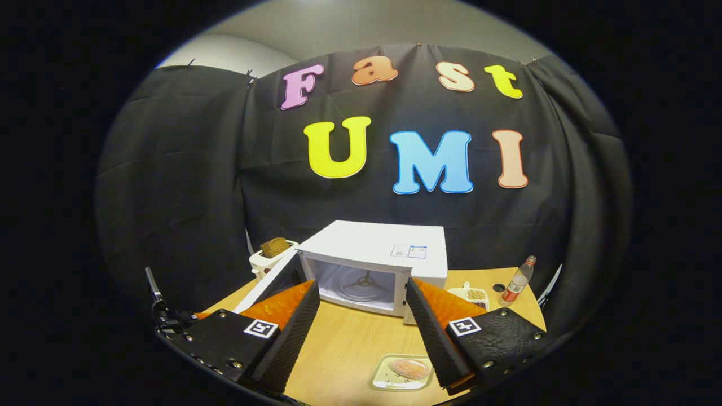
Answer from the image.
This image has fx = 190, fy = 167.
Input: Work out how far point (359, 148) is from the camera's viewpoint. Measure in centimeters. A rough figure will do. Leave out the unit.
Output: 75
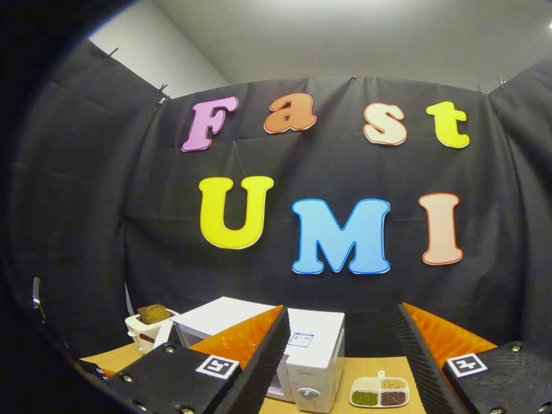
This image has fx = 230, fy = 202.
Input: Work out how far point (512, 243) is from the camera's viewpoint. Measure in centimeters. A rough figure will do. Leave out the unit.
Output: 49
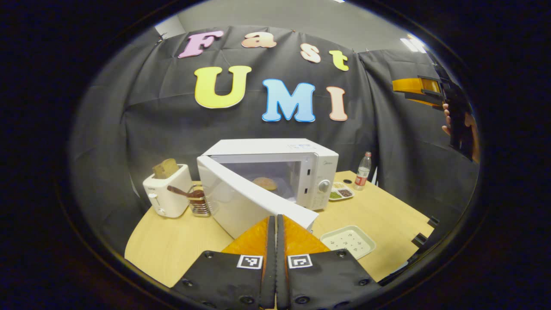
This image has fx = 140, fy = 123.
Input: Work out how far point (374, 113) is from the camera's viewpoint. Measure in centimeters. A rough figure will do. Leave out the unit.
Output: 95
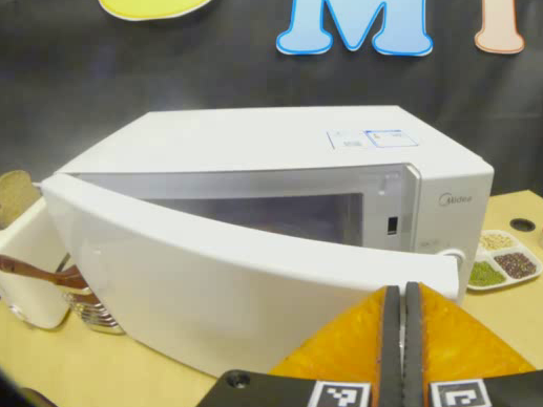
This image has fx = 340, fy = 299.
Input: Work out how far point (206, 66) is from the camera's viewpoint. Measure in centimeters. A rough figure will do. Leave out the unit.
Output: 62
